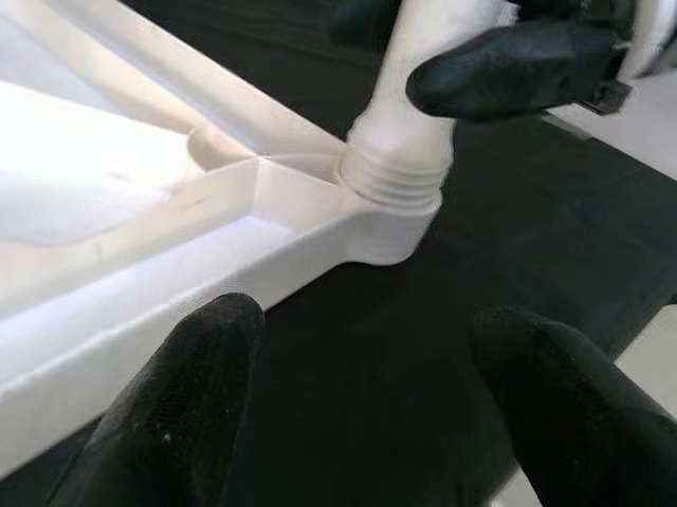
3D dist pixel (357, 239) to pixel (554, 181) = 30 cm.
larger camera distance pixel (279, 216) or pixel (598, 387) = Pixel (279, 216).
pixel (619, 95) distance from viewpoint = 16 cm.
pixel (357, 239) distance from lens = 25 cm.
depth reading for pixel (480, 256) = 31 cm.
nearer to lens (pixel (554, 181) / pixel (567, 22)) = Pixel (567, 22).
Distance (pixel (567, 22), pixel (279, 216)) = 16 cm.
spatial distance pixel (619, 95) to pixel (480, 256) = 17 cm.
